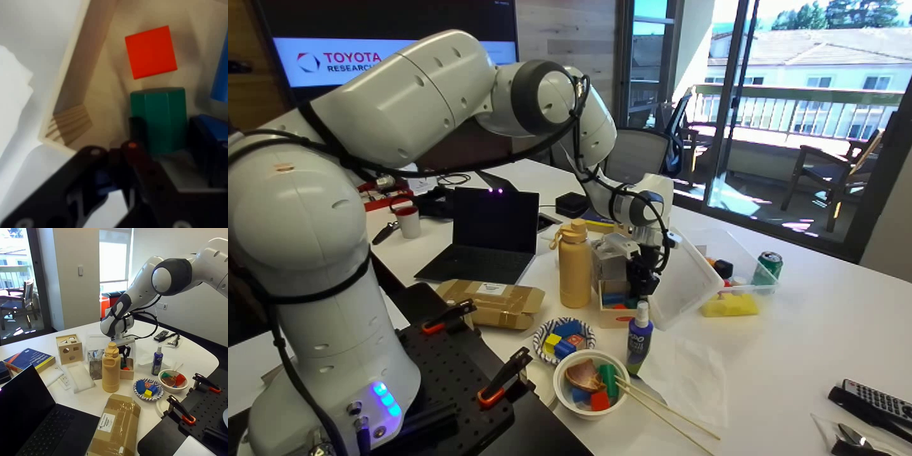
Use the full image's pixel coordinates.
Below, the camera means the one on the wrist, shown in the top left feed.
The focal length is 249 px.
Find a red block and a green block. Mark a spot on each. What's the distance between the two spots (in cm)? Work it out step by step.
Red block: at (151, 52), depth ≈ 17.2 cm
Green block: at (160, 119), depth ≈ 16.3 cm
Difference in the image plane ≈ 4.6 cm
Depth difference = 17.2 - 16.3 = 0.9 cm
Straight-line distance = √(difference in the image plane² + depth difference²) = √(4.6² + 0.9²) = 4.7 cm
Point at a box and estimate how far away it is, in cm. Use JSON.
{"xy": [80, 79], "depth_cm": 18.5}
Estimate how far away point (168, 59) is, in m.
0.170
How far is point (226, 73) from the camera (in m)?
0.183
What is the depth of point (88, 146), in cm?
12.3
